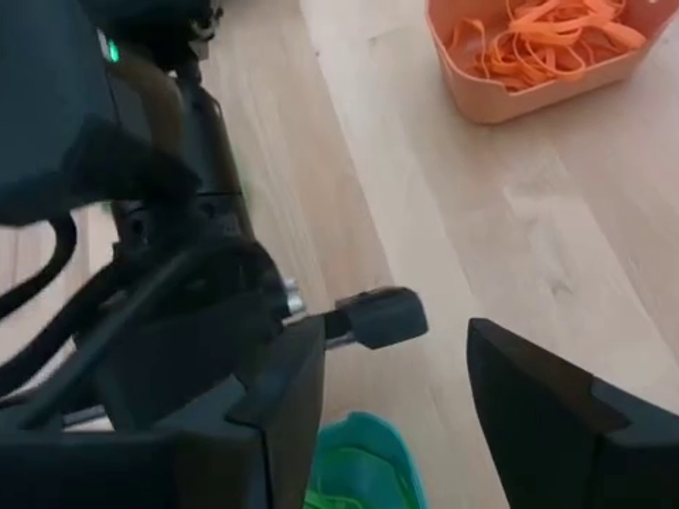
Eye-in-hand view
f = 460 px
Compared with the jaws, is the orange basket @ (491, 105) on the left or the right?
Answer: right
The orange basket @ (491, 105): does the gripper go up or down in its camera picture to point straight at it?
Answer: up
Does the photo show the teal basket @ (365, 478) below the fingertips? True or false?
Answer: True
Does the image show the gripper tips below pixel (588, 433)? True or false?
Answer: False
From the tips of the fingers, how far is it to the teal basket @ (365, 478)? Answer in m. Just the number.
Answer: 0.197
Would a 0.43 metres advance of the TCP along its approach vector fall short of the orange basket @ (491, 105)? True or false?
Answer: False
